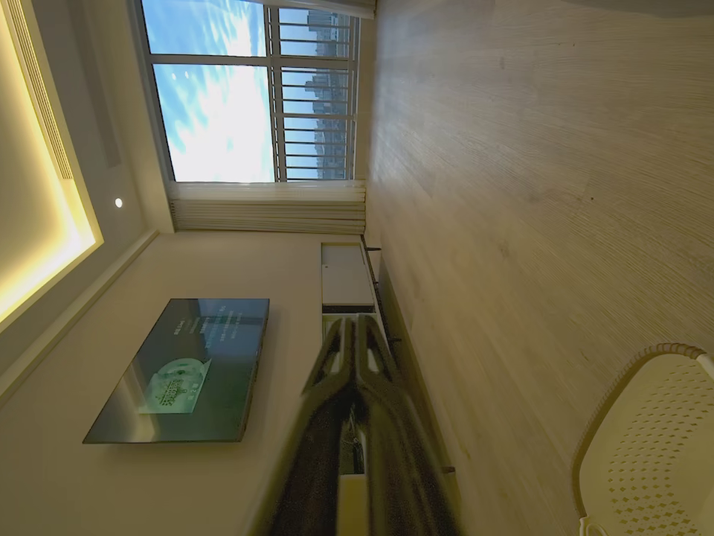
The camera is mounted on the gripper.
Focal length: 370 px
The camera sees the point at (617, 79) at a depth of 23.9 inches.
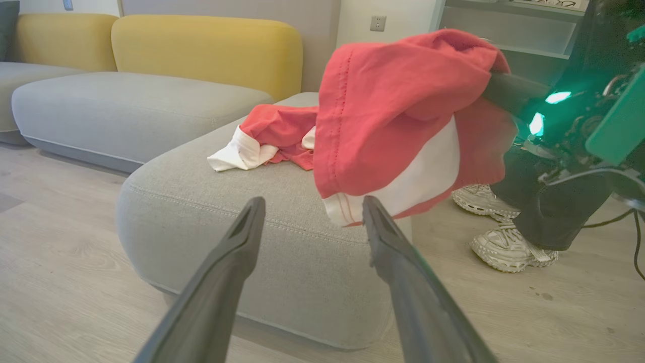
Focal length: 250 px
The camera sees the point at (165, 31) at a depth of 53.5 inches.
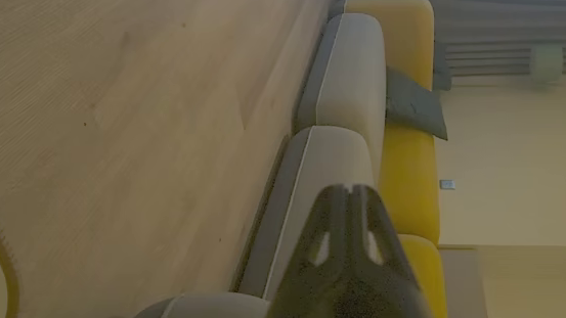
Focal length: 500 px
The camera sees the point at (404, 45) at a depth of 119.7 inches.
